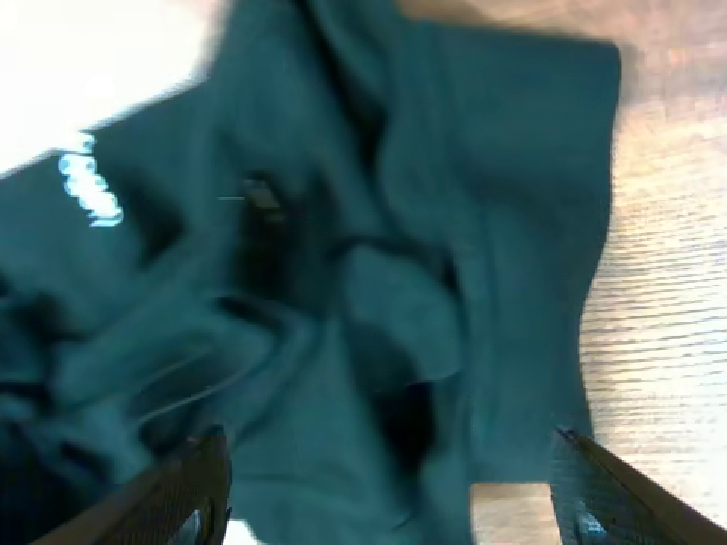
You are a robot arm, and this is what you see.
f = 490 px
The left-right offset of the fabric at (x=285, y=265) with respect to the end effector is 0.050m left.
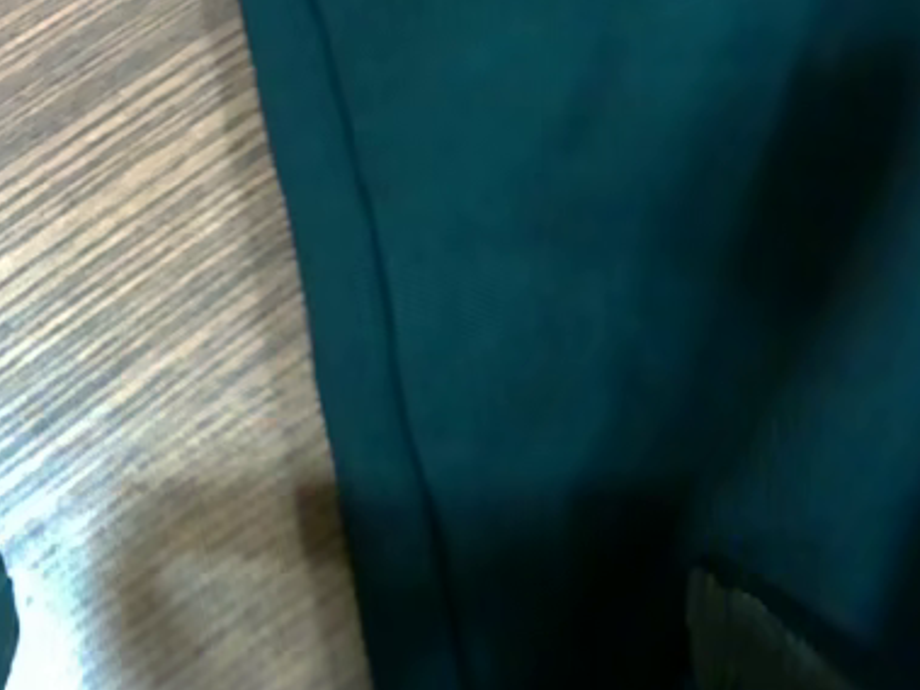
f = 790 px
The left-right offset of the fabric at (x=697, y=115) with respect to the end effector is 0.057m right.
